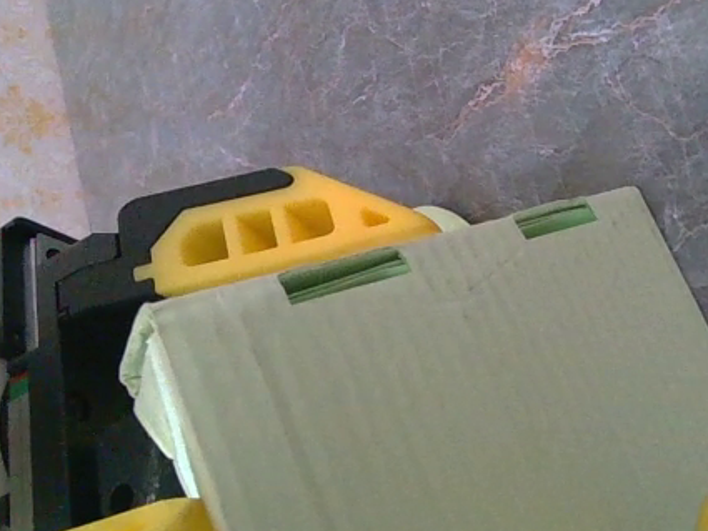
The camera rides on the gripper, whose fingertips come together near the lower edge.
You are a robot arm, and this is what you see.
- fingertips to the box @ (457,440) along approach axis (cm): 1
